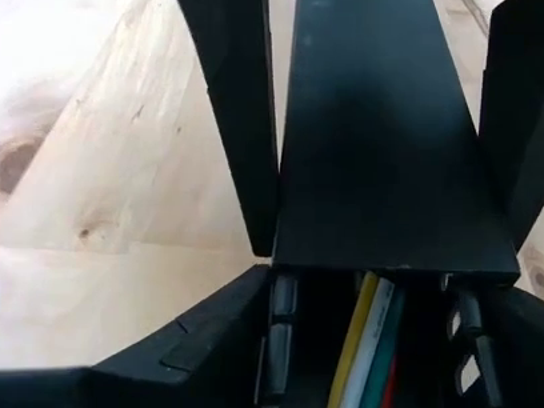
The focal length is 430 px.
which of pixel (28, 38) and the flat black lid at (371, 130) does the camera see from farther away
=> pixel (28, 38)
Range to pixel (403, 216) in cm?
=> roughly 9.1 centimeters
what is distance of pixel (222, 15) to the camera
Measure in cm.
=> roughly 7.7 centimeters
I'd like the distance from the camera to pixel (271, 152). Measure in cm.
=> roughly 9.0 centimeters
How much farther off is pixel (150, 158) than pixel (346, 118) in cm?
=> roughly 5.8 centimeters
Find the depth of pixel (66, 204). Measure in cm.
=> roughly 15.6 centimeters
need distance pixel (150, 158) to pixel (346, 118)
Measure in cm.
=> roughly 8.7 centimeters
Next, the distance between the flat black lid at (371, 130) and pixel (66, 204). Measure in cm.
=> roughly 10.7 centimeters
